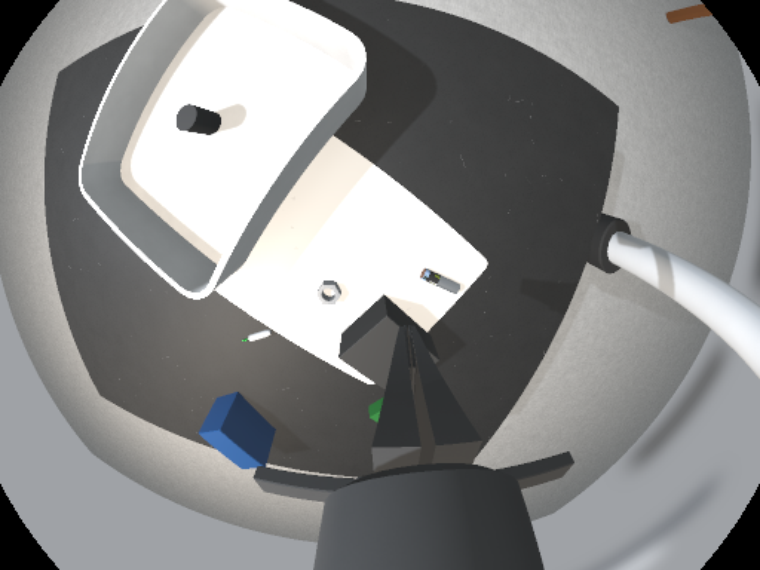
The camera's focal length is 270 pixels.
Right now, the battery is 169 millimeters from the gripper tips.
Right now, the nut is 186 millimeters from the gripper tips.
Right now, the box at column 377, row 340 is 141 millimeters from the gripper tips.
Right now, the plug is 259 millimeters from the gripper tips.
